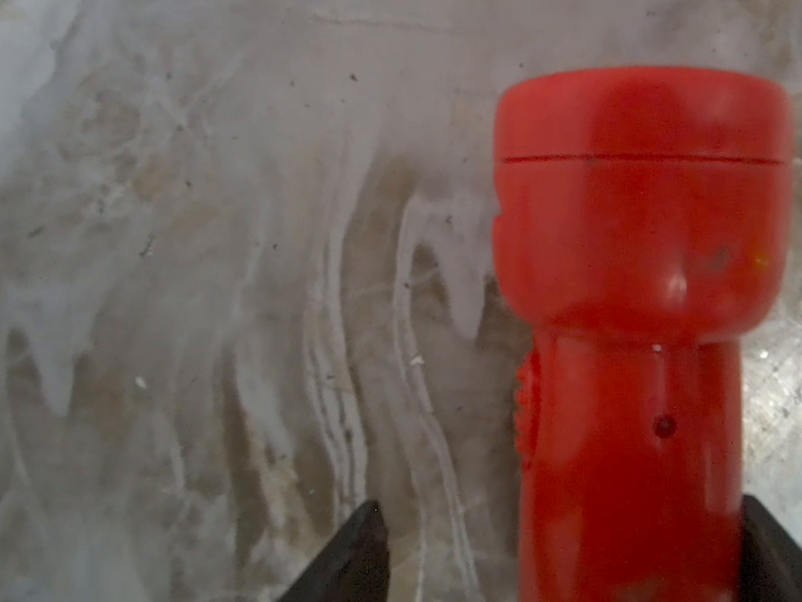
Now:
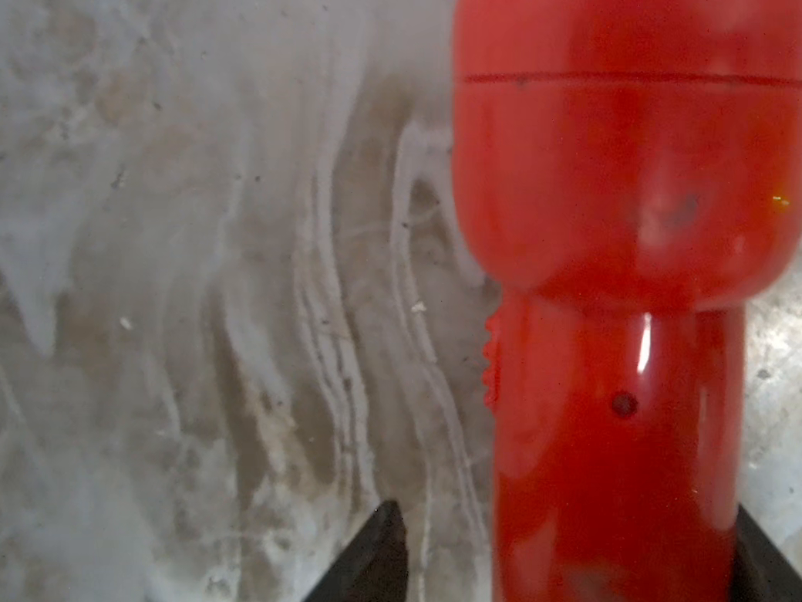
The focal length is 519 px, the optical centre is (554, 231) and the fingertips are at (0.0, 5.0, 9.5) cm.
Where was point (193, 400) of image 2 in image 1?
[200, 456]
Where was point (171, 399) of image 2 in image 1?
[178, 456]
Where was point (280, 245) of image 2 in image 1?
[292, 306]
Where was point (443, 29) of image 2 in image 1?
[443, 118]
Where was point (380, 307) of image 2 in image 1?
[381, 361]
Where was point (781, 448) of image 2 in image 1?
[750, 484]
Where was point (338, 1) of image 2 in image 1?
[355, 96]
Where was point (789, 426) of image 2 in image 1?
[755, 463]
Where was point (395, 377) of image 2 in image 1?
[394, 428]
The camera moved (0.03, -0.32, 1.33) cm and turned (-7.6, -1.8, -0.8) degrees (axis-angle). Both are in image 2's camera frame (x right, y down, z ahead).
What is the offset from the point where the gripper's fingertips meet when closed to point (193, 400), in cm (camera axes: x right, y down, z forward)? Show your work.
In image 1: (200, 456)
Lens distortion: small
With the camera's turn undone = (200, 456) rotated by (7.6, 1.8, 0.8) degrees = (236, 370)
Disparity in x = 236 - 193 = 43 px
Pixels from centre = 236 - 554 = -318 px
Depth = (focal length * move right - pixels from centre * move ahead) / disparity = (519 * 0.03 - (-318) * 1.33) / 43 = (15.57 - (-422.94)) / 43 = 438.51 / 43 = 10.2 cm
Right of the camera: about -7.1 cm
Down from the camera: about 3.1 cm
From the fingertips = (right, down, depth) - fingertips = (-7.1, 3.1, 10.2) - (0.0, 5.0, 9.5) = (-7.1, -1.9, 0.7) cm
Would closing now pinch that exact spot? no
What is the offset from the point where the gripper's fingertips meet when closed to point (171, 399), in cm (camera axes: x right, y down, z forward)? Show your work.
In image 1: (178, 456)
Lens distortion: small
With the camera's turn undone = (178, 456) rotated by (7.6, 1.8, 0.8) degrees = (216, 370)
Disparity in x = 216 - 171 = 45 px
Pixels from centre = 216 - 554 = -338 px
Depth = (focal length * move right - pixels from centre * move ahead) / disparity = (519 * 0.03 - (-338) * 1.33) / 45 = (15.57 - (-449.54)) / 45 = 465.11 / 45 = 10.3 cm
Right of the camera: about -7.6 cm
Down from the camera: about 3.1 cm
From the fingertips = (right, down, depth) - fingertips = (-7.6, 3.1, 10.3) - (0.0, 5.0, 9.5) = (-7.6, -1.9, 0.8) cm
Would closing now pinch that exact spot? no
